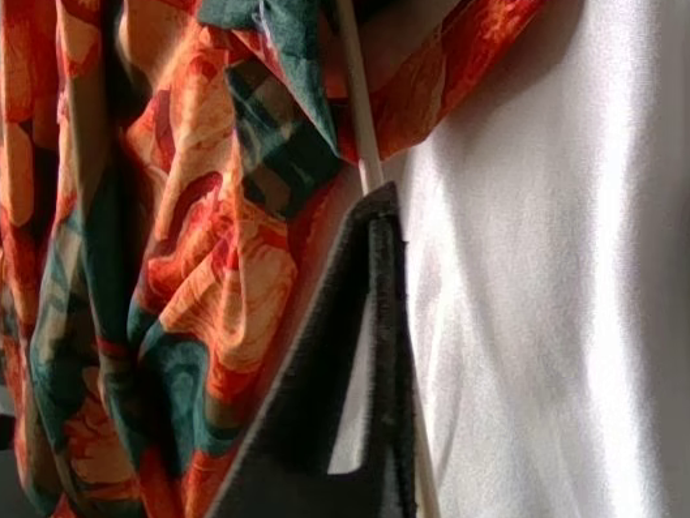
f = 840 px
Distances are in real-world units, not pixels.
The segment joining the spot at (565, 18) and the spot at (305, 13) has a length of 6 cm.
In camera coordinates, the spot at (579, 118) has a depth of 13 cm.
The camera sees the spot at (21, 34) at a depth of 37 cm.
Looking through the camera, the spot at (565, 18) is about 13 cm away.
